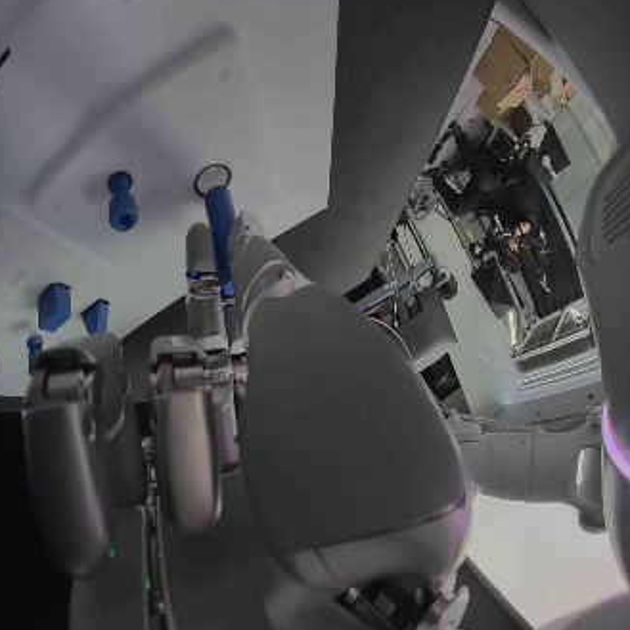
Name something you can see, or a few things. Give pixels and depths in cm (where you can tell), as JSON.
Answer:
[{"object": "small round ring", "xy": [213, 177]}, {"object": "slim blue peg", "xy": [219, 219], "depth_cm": 12.7}, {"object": "blue knob", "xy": [121, 196], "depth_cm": 8.7}, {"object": "board", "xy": [25, 85]}]

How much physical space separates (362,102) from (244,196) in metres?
0.097

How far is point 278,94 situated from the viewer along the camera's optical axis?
4.47 inches

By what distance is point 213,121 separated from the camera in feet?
0.341

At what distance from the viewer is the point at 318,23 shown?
0.298 feet

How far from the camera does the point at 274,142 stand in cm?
14.0

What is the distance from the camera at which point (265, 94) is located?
10.9 centimetres

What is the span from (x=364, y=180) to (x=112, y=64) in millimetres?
228

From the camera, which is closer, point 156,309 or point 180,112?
point 180,112

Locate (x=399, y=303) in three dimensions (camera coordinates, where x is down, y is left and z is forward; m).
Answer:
(-0.054, -0.510, 1.517)

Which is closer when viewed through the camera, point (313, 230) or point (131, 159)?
point (131, 159)

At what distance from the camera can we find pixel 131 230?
4.80 inches

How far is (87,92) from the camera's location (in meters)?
0.056

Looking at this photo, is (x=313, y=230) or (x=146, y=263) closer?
(x=146, y=263)

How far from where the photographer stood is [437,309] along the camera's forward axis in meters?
1.434

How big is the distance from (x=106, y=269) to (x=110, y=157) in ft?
0.247

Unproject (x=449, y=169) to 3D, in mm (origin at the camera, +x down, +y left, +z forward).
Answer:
(-1256, -1490, 2458)

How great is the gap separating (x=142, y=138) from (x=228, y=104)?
4.2 centimetres
